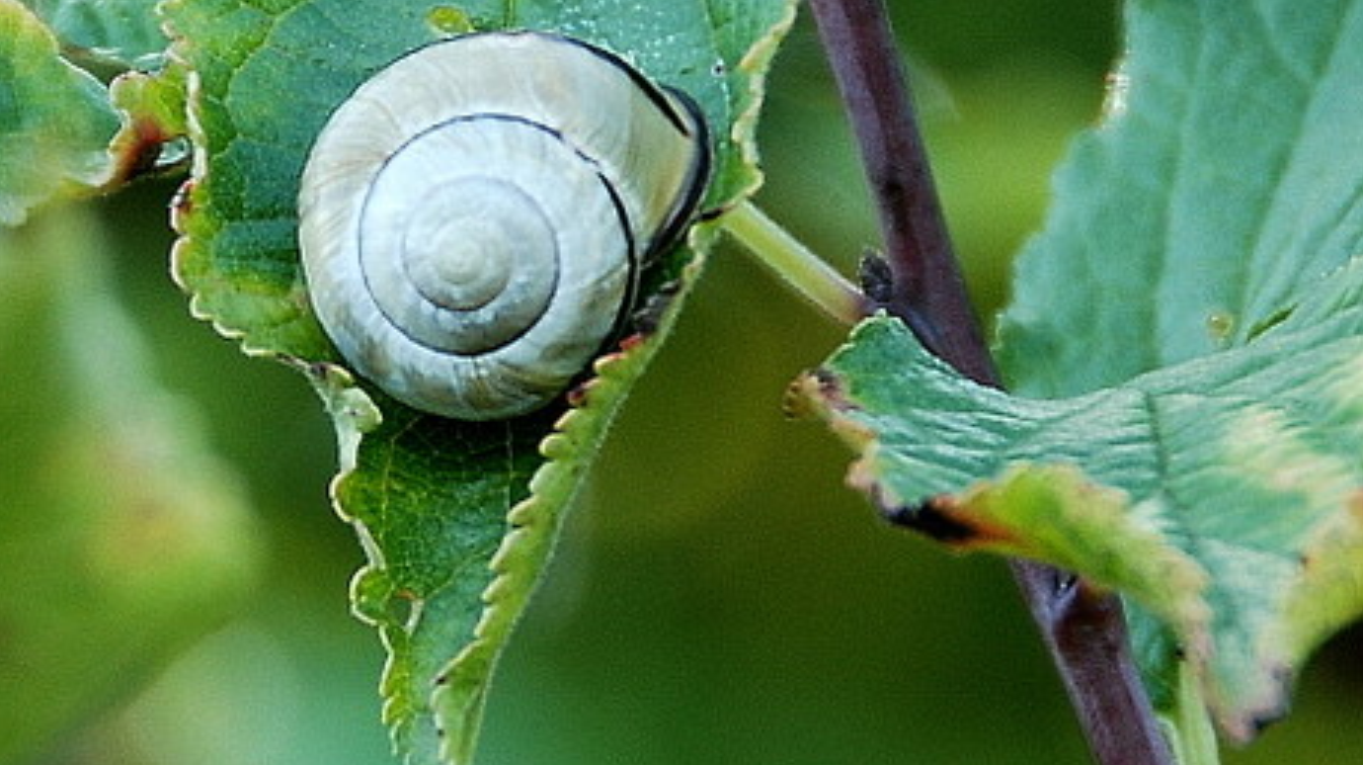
* **required jaw opening for the white snail shell near (493, 217):** 2.1 centimetres.
* **measured distance the thin twig near (884, 149) to the white snail shell near (493, 217):** 2.5 centimetres.
* **estimated depth of the white snail shell near (493, 217):** 22.0 centimetres.
